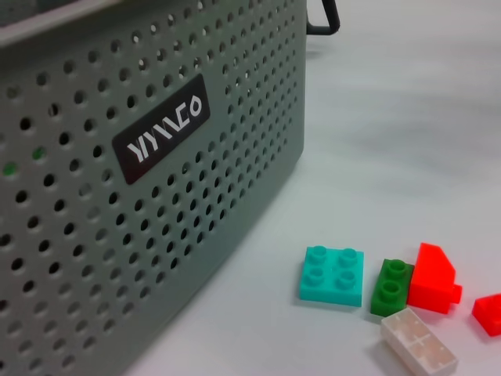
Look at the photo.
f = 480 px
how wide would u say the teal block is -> 3.1 centimeters.
